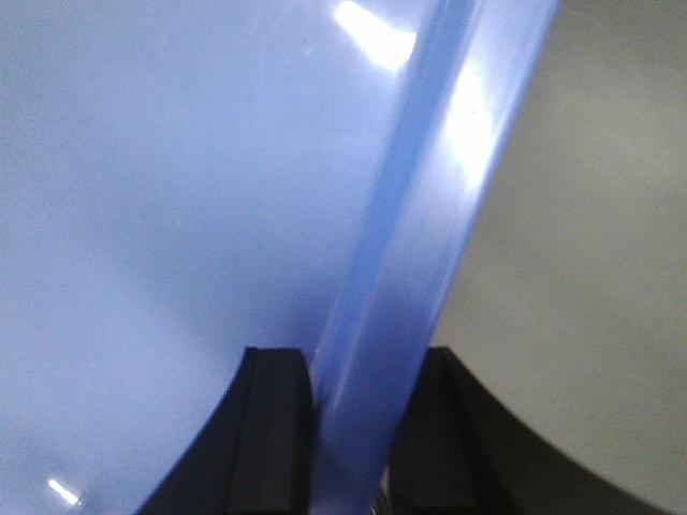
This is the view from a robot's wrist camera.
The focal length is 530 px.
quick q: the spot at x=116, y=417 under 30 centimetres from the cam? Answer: Yes
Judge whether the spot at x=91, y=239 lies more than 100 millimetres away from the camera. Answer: Yes
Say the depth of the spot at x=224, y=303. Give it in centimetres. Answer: 17.2 centimetres
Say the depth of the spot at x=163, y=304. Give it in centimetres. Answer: 17.2 centimetres
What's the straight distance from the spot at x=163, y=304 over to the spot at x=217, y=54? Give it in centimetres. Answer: 8.0 centimetres
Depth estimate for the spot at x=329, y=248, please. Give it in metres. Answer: 0.164 metres
